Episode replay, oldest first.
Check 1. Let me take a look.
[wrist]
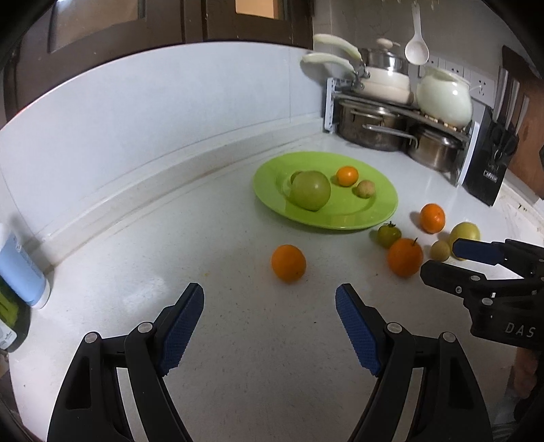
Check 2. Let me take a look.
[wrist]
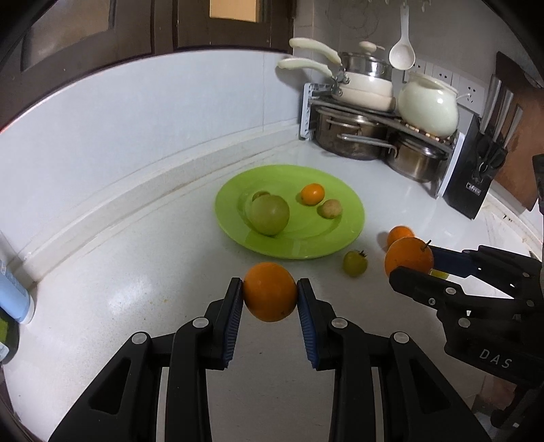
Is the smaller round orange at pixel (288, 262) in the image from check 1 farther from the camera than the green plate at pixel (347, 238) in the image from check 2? No.
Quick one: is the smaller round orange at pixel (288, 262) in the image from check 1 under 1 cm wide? No.
